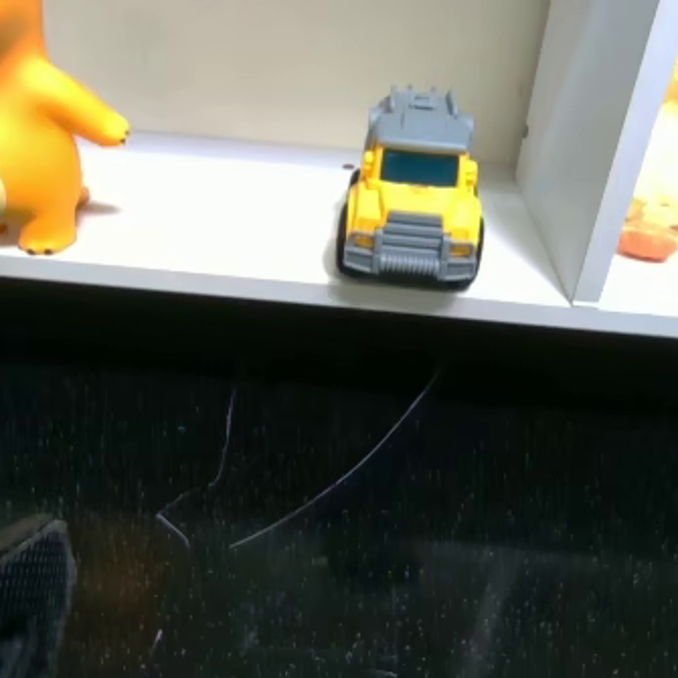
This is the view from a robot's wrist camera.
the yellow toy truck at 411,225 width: 5.3cm
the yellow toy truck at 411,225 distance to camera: 27.4cm
